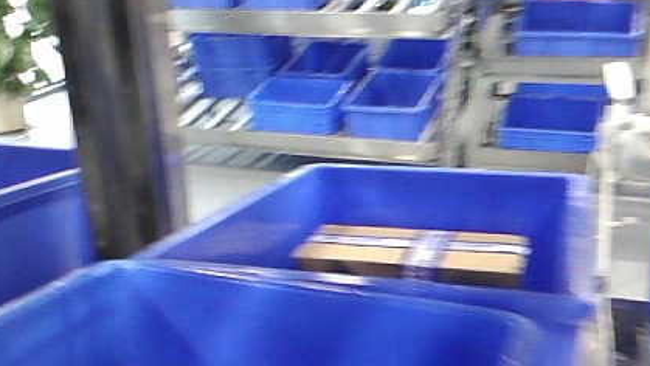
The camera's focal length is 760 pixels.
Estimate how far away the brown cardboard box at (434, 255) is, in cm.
86.6
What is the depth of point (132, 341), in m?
0.594
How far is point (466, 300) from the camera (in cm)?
52.0
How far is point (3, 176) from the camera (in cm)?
107.2
